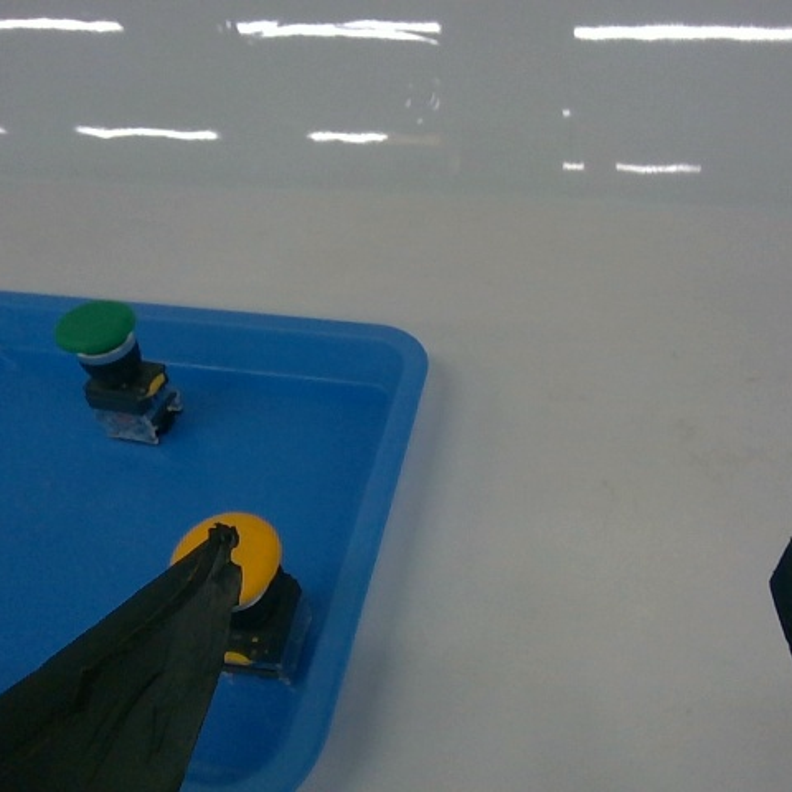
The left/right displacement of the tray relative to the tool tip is twenty-two centimetres left.
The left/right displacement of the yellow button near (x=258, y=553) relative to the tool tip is eight centimetres left.
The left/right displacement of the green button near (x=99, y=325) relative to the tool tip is eighteen centimetres left.
